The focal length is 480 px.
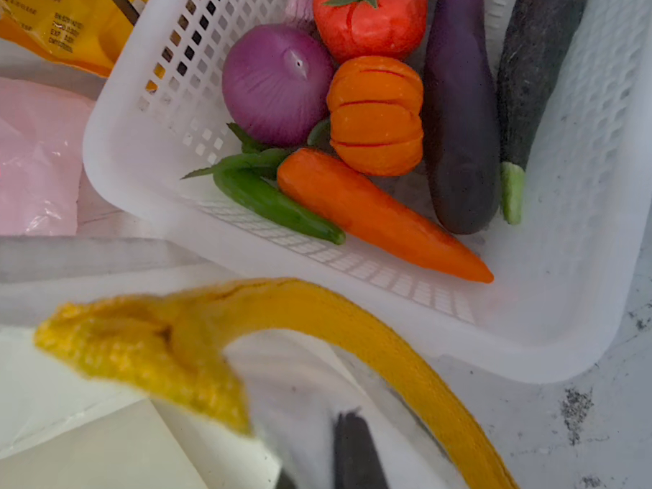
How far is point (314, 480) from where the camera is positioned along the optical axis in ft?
0.26

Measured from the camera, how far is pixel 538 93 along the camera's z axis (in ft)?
0.93

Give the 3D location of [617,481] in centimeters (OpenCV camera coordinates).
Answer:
(15.8, 11.7, 28.5)

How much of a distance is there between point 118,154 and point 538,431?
0.27m

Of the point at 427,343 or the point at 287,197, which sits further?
the point at 287,197

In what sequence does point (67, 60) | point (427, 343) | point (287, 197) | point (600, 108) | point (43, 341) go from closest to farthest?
point (43, 341) → point (427, 343) → point (600, 108) → point (287, 197) → point (67, 60)

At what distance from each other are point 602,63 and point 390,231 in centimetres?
14.8

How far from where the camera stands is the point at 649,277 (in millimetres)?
297

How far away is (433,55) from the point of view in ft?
0.94

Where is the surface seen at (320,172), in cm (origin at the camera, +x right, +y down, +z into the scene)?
(-0.4, -4.2, 28.8)

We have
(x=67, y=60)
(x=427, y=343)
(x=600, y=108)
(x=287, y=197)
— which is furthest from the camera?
(x=67, y=60)

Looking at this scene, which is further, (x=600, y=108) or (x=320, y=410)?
(x=600, y=108)

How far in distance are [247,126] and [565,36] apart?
205mm

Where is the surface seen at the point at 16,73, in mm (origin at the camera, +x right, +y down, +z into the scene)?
(-260, -135, 389)

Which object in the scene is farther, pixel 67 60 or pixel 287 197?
pixel 67 60

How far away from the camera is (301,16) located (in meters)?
0.32

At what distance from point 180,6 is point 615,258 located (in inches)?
9.81

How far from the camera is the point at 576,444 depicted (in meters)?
0.29

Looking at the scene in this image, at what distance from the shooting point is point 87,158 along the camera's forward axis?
245mm

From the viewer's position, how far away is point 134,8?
275 millimetres

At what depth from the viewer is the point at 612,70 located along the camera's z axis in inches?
9.69

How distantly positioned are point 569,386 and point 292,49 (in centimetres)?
24.6

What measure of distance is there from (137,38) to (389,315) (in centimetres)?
19.0
